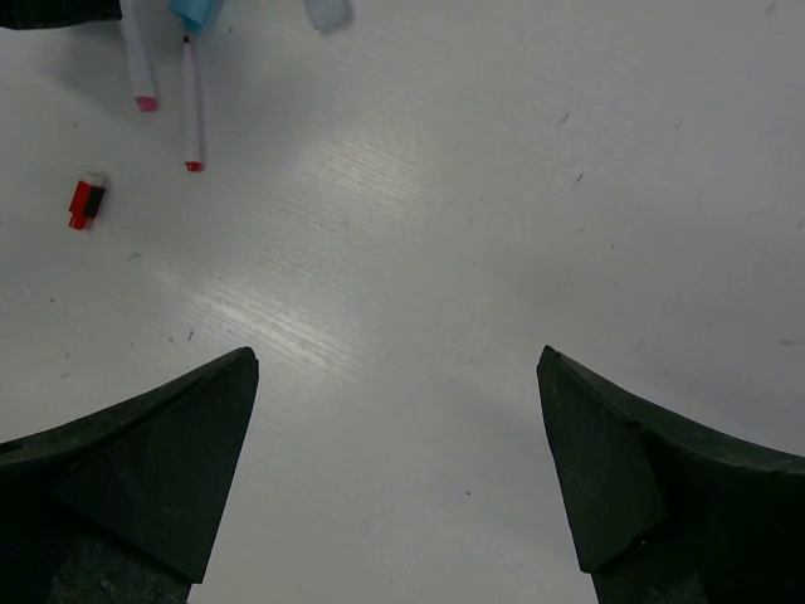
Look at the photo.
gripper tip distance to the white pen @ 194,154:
25 centimetres
